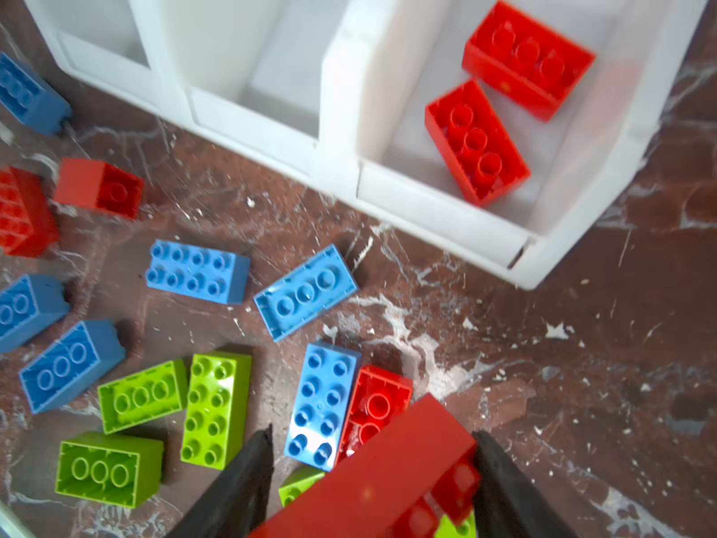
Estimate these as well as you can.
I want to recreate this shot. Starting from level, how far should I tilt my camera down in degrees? 77 degrees
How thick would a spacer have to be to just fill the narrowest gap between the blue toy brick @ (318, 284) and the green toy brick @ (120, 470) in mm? 105 millimeters
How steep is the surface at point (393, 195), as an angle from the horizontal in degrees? 42 degrees
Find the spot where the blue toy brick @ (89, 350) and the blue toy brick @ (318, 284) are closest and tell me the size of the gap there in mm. 110 millimeters
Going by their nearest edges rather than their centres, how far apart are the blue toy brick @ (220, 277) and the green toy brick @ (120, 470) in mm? 95 millimeters
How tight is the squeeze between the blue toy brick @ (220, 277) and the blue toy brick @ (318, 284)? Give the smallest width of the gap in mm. 11 millimeters
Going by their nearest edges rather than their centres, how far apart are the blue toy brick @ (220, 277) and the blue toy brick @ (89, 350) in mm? 51 millimeters
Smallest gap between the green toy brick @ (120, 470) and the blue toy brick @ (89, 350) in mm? 23 millimeters
